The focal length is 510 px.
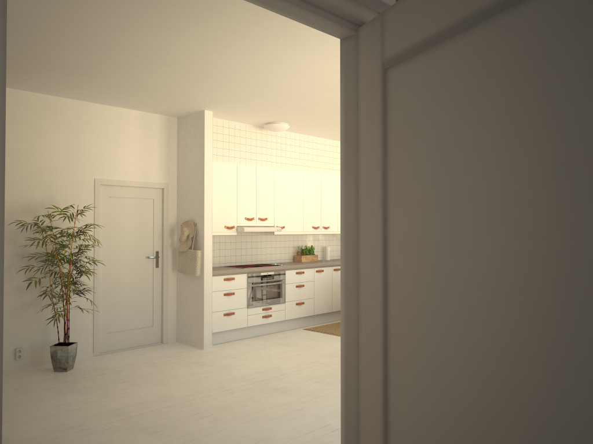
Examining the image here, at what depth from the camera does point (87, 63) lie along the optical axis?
4.48 metres

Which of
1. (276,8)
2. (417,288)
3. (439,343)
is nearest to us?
(439,343)

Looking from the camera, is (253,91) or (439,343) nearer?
(439,343)

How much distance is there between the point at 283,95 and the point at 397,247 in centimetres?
463

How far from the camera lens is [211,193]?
20.6 ft

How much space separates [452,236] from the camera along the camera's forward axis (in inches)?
38.9

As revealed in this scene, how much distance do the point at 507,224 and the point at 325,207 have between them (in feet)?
24.0

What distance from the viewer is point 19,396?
4443 mm

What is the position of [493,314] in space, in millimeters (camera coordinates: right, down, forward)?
(342, 167, 892)

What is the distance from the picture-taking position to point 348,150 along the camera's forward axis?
4.45 feet

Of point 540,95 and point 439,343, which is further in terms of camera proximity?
point 439,343

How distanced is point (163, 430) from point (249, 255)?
12.9 ft

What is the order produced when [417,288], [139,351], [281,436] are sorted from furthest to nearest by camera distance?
[139,351] > [281,436] > [417,288]

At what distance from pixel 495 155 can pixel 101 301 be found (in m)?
5.78

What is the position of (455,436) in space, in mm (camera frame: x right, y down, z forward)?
(302, 415, 977)

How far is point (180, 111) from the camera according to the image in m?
6.30

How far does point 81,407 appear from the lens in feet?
13.7

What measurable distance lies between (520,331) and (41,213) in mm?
5565

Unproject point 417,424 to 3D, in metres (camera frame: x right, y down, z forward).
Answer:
(0.25, 0.44, 1.08)

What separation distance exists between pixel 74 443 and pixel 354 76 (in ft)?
10.8

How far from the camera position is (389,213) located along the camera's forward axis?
1187 millimetres

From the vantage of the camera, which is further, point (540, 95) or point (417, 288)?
point (417, 288)

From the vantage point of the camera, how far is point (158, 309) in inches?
254
